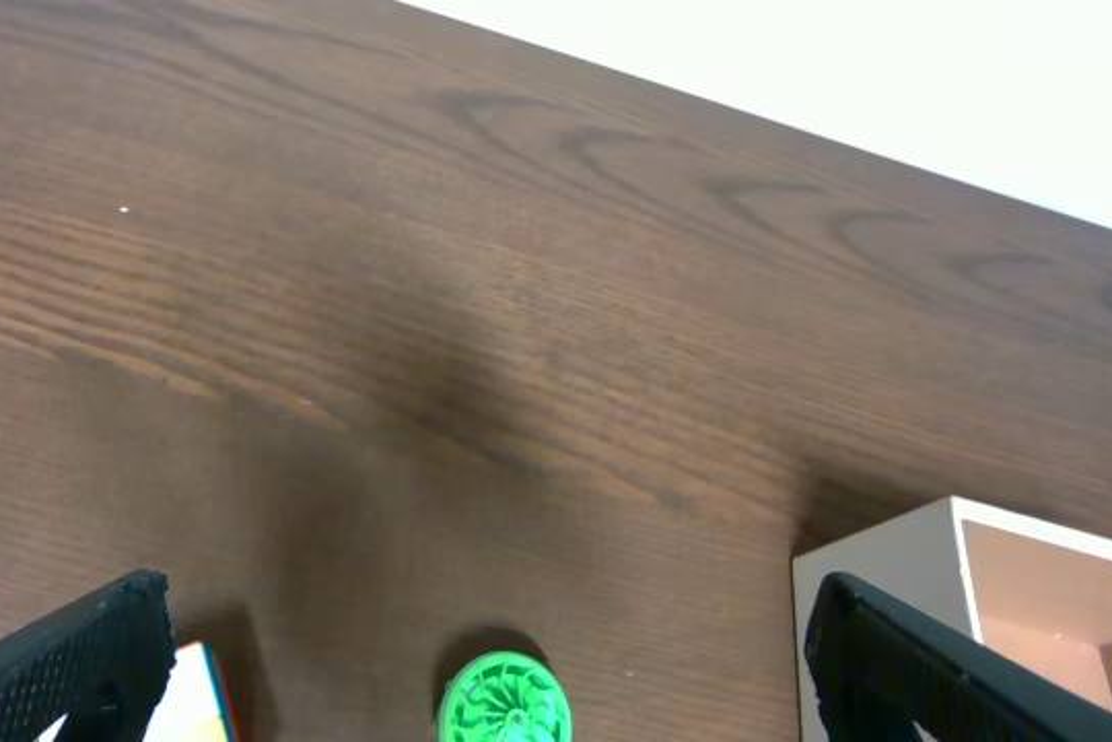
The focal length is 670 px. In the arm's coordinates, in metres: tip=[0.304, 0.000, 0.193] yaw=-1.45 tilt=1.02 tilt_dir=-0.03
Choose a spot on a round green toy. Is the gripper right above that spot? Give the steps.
Round green toy: at (505, 699)
Going straight down, the gripper lands at: (353, 715)
Gap right in the picture ~ 0.055 m
Gap up in the picture ~ 0.005 m
Picture right, in the arm's axes = (cos(yaw), sin(yaw)) = (cos(-1.45), sin(-1.45)) = (0.121, -0.993)
Picture up, in the arm's axes = (-sin(yaw), cos(yaw)) = (0.993, 0.121)
Move = gap right * picture right + gap up * picture up = 0.055 * (0.121, -0.993) + 0.005 * (0.993, 0.121) = (0.012, -0.054) m
Target = tip + move = (0.304, 0.000) + (0.012, -0.054) = (0.316, -0.054) m
Distance to move = sqrt(0.012**2 + (-0.054)**2) = 0.055 m
Lined up (within 0.02 m)? 0.055 >= 0.02, so no
